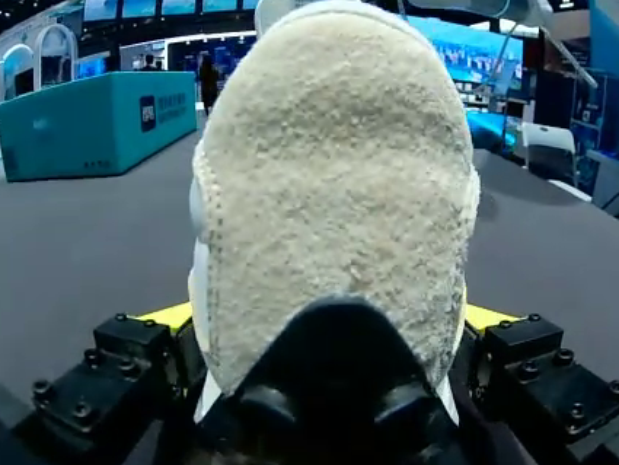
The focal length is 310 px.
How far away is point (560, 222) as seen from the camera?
227 mm

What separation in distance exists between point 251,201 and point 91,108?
417 mm

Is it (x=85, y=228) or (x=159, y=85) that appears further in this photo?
(x=159, y=85)

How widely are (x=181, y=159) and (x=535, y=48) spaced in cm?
439.5

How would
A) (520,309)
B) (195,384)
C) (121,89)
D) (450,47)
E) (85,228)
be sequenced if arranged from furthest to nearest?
(450,47) → (121,89) → (85,228) → (520,309) → (195,384)

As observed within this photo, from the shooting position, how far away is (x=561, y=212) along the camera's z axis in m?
0.246

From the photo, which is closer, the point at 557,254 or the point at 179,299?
the point at 179,299

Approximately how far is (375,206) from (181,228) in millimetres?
221

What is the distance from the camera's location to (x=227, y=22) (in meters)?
4.312

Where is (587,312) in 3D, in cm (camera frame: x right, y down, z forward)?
(16.1, 5.5, 12.2)

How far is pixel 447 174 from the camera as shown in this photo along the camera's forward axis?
0.047m

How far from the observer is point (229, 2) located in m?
4.131

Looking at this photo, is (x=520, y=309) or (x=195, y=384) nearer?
(x=195, y=384)

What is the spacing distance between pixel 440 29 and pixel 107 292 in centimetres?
265.2

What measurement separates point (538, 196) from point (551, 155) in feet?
5.407

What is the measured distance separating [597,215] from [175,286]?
412 millimetres

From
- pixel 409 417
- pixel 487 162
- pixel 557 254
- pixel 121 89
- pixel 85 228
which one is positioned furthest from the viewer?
pixel 487 162

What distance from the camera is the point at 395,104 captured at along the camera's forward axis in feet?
0.144

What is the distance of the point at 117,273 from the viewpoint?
0.581ft

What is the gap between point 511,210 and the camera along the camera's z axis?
0.256m

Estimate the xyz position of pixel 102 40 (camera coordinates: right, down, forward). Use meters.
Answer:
(-4.119, -3.420, 4.028)

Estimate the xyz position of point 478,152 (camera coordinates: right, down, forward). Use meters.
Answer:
(0.299, -0.138, 0.476)

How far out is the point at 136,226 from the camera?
9.26 inches
